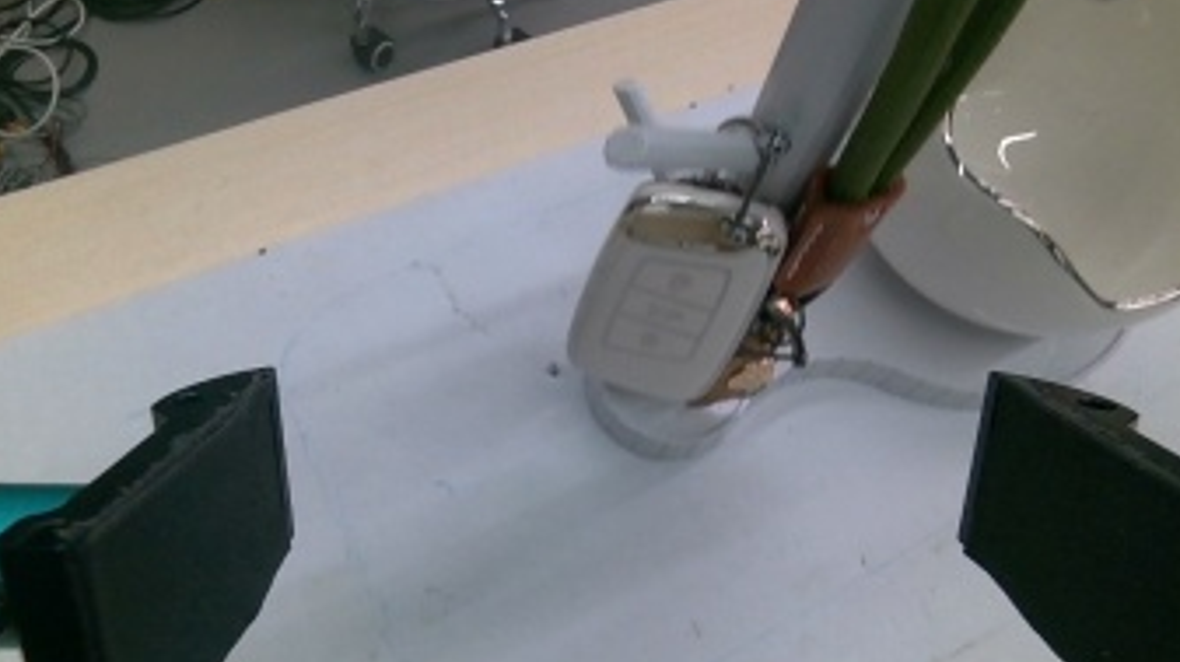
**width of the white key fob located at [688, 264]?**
Looks like 3.9 centimeters.

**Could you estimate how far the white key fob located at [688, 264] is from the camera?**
17.0 centimeters, roughly.

